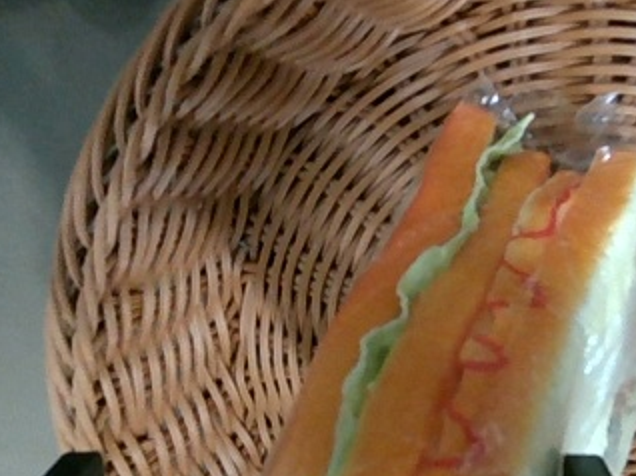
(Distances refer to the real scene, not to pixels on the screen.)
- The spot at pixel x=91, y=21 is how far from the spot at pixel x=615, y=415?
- Around 7.3 inches, point to point.
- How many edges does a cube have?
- Twelve edges
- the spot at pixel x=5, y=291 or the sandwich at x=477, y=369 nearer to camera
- The sandwich at x=477, y=369.
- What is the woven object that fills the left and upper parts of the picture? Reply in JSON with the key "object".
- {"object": "wicker basket"}
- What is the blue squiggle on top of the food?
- The squiggle is red, not blue, and it looks like sauce such as ketchup.
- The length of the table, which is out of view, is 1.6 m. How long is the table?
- The table is 1.6 m long.
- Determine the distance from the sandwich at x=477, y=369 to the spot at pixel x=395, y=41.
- approx 4.2 inches
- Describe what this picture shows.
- A woven wicker basket on a grey surface holds what look like long filled bread rolls in clear plastic wrap, with lettuce and a red zigzag of sauce.
